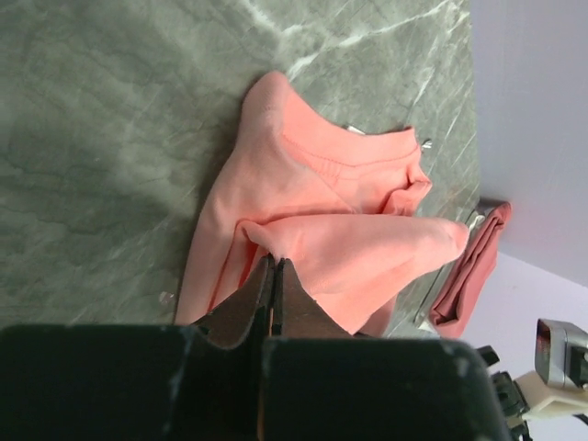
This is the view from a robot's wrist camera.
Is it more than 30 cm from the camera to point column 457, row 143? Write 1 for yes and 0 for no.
1
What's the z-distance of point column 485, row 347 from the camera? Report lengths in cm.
30.4 cm
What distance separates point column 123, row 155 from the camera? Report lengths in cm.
11.7 cm
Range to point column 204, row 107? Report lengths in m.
0.133 m
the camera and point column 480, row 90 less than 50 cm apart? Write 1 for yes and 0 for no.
1
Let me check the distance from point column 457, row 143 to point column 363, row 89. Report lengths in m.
0.223 m
